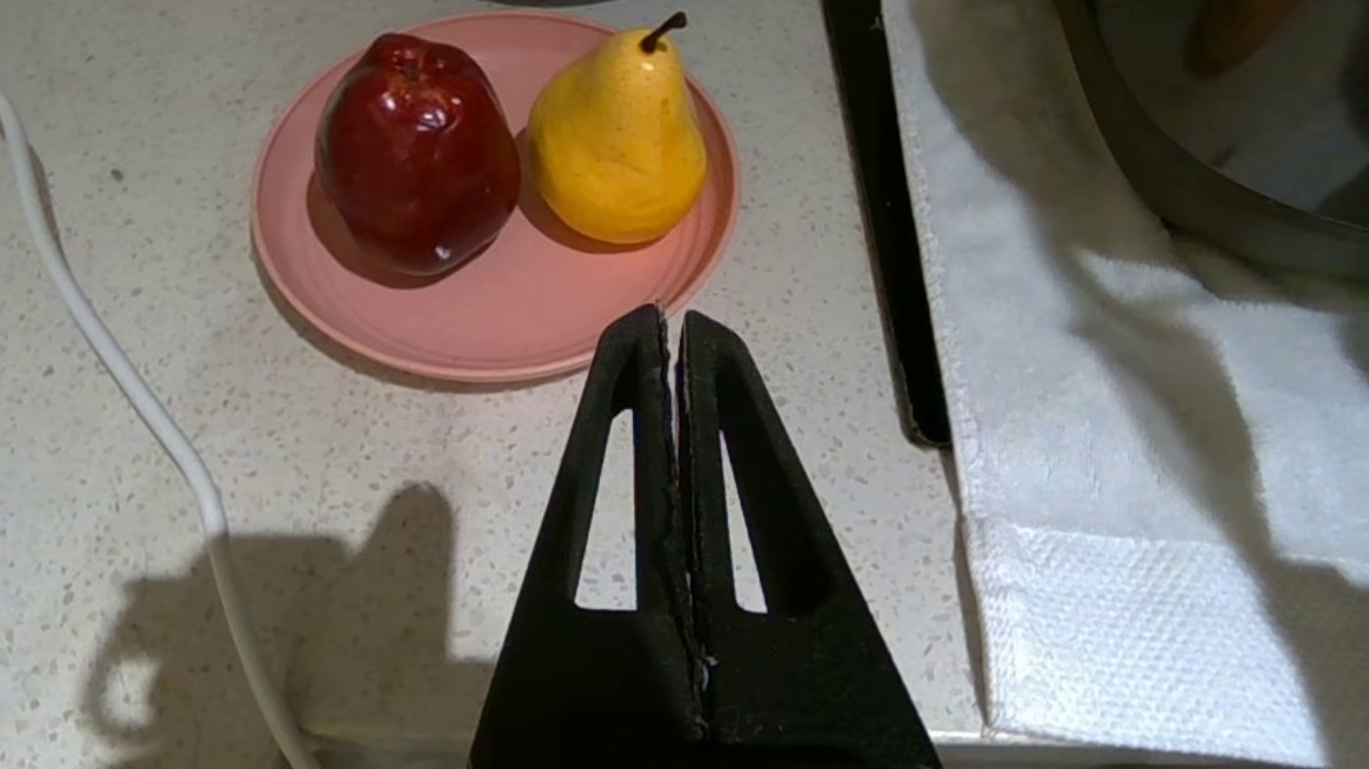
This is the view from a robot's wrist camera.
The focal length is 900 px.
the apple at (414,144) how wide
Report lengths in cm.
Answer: ~6.9 centimetres
